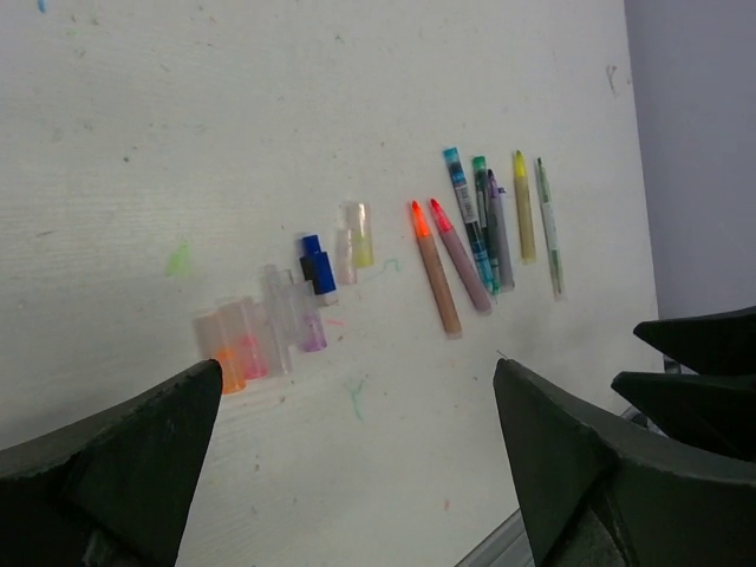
the pen at (450, 154) side-to-side offset (millimetres; positive means right) = 60
end effector to the pen at (450, 154) axial (millimetres) = 235
